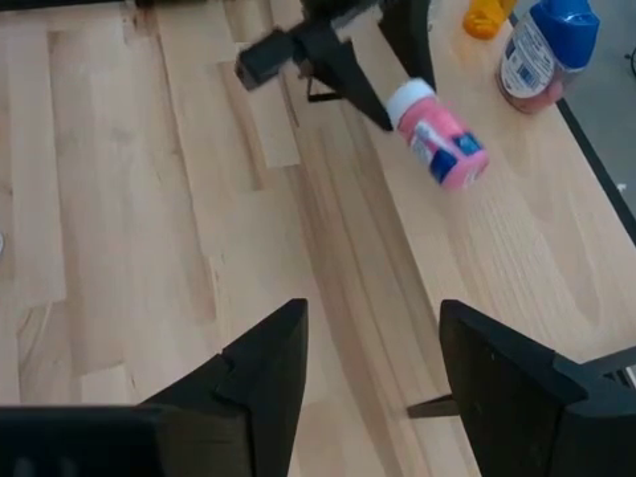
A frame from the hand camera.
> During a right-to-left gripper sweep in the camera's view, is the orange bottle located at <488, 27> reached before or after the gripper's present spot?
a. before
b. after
a. before
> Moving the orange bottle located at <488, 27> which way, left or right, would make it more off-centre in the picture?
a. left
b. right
b. right
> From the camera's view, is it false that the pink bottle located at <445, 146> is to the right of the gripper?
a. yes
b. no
b. no
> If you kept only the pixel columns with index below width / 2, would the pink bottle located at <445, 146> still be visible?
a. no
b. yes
a. no
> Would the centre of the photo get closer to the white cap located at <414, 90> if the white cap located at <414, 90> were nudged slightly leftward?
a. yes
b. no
a. yes
